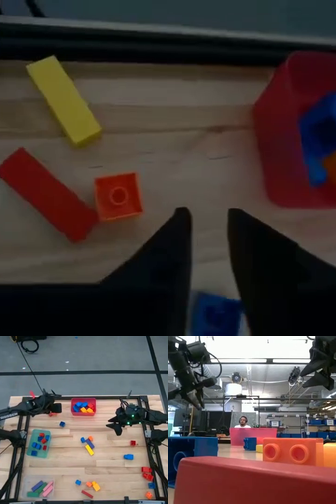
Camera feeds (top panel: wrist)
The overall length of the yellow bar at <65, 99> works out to 2.9 inches.
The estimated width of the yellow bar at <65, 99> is 1.0 inches.
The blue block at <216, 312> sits 9.1 inches from the camera.
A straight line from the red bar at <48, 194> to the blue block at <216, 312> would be 6.0 inches long.
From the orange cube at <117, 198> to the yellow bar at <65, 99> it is 3.4 inches.
